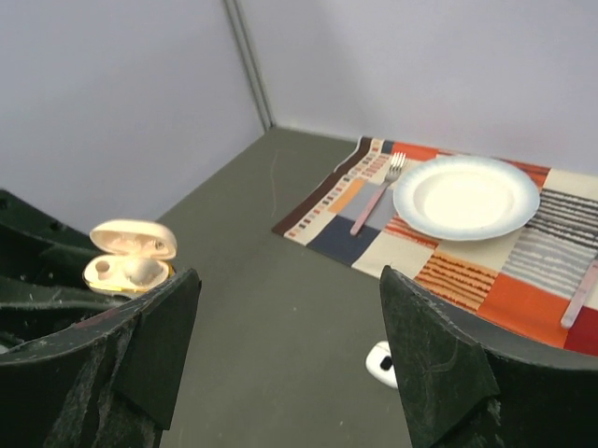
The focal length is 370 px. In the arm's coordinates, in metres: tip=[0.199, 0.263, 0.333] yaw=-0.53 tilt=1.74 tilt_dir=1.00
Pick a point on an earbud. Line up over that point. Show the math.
Earbud: at (140, 271)
Where the gripper would land: below the image
Gap right in the image: about -0.090 m
Gap up in the image: about 0.040 m
Image right, in the arm's axes = (cos(yaw), sin(yaw)) = (cos(-0.53), sin(-0.53)) = (0.863, -0.506)
Image up, in the arm's axes = (-sin(yaw), cos(yaw)) = (0.506, 0.863)
Move = gap right * image right + gap up * image up = -0.090 * (0.863, -0.506) + 0.040 * (0.506, 0.863) = (-0.057, 0.080) m
Target = tip + move = (0.199, 0.263) + (-0.057, 0.080) = (0.142, 0.343) m
Length of the move = sqrt((-0.057)^2 + 0.080^2) = 0.098 m
Lined up already (within 0.02 m)? 0.098 >= 0.02, so no
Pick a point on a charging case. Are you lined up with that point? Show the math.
Charging case: at (129, 242)
Where the gripper would land: below the image
Gap right in the image: about -0.099 m
Gap up in the image: about 0.057 m
Image right, in the arm's axes = (cos(yaw), sin(yaw)) = (cos(-0.53), sin(-0.53)) = (0.863, -0.506)
Image up, in the arm's axes = (-sin(yaw), cos(yaw)) = (0.506, 0.863)
Move = gap right * image right + gap up * image up = -0.099 * (0.863, -0.506) + 0.057 * (0.506, 0.863) = (-0.057, 0.099) m
Target = tip + move = (0.199, 0.263) + (-0.057, 0.099) = (0.142, 0.362) m
Length of the move = sqrt((-0.057)^2 + 0.099^2) = 0.114 m
Lined up (within 0.02 m)? 0.114 >= 0.02, so no
